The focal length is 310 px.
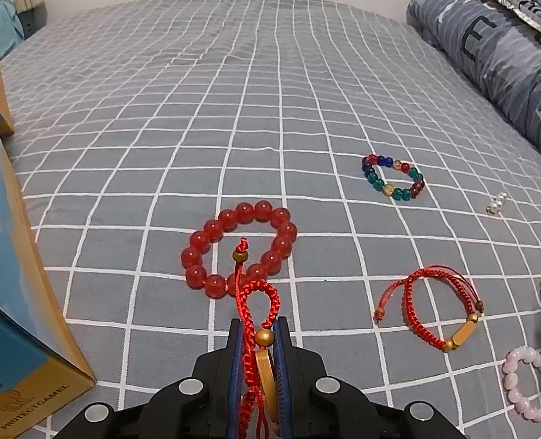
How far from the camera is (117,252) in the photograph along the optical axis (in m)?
0.187

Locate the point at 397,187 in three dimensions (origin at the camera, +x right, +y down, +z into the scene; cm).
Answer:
(12.0, -3.3, 27.0)

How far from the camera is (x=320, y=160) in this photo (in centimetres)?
28.5

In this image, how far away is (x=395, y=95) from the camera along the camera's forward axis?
1.582ft

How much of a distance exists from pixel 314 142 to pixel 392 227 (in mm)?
128

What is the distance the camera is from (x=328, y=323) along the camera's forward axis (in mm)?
170

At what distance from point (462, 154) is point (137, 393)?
43.9 centimetres

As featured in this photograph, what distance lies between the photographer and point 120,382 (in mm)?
133

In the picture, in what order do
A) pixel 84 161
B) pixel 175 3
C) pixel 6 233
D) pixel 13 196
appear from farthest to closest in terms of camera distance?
pixel 175 3 → pixel 84 161 → pixel 13 196 → pixel 6 233

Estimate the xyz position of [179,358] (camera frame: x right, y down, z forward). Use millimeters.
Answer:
(-49, 75, 147)

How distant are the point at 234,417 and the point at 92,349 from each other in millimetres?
127

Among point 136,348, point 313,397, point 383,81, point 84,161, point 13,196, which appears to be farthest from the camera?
point 383,81

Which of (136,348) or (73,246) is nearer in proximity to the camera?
(136,348)

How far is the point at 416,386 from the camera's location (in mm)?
145

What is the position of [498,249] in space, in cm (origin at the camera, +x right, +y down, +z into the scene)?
(22.0, 2.1, 23.2)

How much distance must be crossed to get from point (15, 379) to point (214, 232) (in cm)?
15.1

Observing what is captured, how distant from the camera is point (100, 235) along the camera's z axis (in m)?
0.195

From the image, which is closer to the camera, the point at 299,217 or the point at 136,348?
the point at 136,348

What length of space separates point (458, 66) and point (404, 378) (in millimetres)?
968

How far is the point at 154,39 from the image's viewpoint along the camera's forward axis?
62.1 centimetres

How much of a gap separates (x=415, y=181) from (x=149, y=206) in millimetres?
246

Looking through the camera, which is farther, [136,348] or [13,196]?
[13,196]

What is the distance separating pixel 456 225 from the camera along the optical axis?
0.801ft
